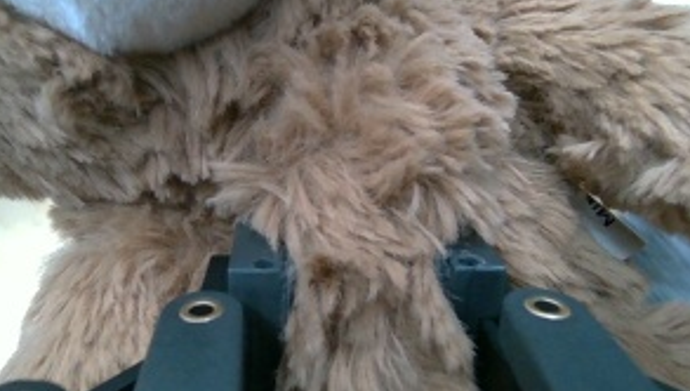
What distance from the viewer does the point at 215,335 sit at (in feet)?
0.21

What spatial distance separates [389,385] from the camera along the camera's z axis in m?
0.07

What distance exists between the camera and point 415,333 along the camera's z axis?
0.07m

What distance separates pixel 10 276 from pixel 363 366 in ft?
1.06

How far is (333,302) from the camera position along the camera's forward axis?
0.07m

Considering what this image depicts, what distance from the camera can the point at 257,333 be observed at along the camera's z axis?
0.08 meters

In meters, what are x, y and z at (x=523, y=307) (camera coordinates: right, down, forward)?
(0.025, 0.016, 0.074)

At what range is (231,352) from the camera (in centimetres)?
6.2

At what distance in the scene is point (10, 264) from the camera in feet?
1.03

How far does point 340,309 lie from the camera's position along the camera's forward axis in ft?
0.25

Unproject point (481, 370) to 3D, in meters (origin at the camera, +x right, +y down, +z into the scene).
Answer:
(0.020, 0.026, 0.078)

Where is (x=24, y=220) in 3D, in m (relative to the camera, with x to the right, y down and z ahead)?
(-0.225, 0.017, 0.340)

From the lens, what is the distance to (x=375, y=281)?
75 mm
